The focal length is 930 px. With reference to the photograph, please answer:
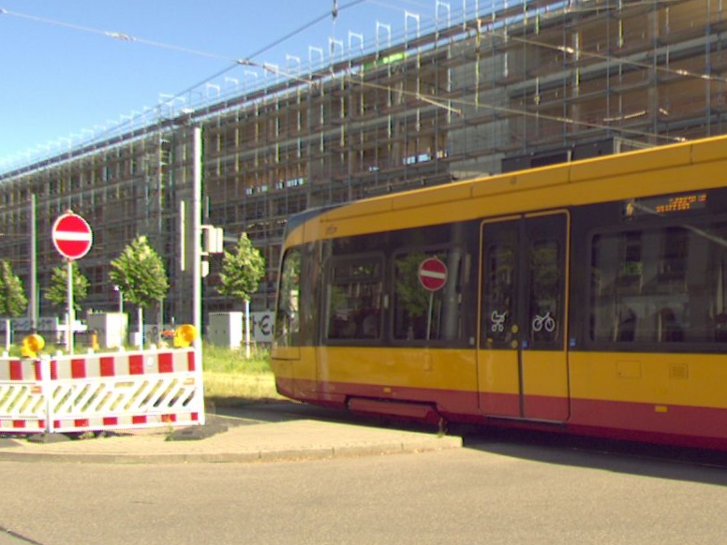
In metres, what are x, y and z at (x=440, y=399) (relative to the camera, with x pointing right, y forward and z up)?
(1.03, 12.02, -1.60)

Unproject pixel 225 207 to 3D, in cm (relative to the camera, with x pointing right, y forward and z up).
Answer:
(-1124, 8182, 525)

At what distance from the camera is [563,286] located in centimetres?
1160

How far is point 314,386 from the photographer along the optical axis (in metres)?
14.5

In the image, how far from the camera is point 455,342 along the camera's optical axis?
1193 centimetres

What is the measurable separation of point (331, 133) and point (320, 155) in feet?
16.1

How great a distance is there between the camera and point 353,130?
70448mm

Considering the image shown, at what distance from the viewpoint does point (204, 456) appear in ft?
33.7

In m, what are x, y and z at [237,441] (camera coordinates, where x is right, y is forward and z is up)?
(-1.44, 11.38, -1.95)

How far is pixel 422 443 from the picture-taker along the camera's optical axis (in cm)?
1058

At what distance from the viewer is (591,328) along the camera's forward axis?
10412mm

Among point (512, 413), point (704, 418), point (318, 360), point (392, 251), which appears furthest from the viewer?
point (318, 360)

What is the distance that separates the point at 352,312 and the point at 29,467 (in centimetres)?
488

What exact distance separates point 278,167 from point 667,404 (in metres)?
67.2

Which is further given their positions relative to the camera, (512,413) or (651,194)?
(512,413)

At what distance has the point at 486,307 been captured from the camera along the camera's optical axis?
12434 millimetres

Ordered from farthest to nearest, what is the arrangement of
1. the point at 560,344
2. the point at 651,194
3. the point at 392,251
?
the point at 392,251 > the point at 560,344 > the point at 651,194

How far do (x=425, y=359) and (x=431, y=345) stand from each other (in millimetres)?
187

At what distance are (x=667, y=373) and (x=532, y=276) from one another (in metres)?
2.22

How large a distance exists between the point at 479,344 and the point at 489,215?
5.06 feet

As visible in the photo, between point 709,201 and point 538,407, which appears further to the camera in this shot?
point 538,407

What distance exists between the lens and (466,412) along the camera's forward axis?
11619 millimetres

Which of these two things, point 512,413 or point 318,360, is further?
point 318,360
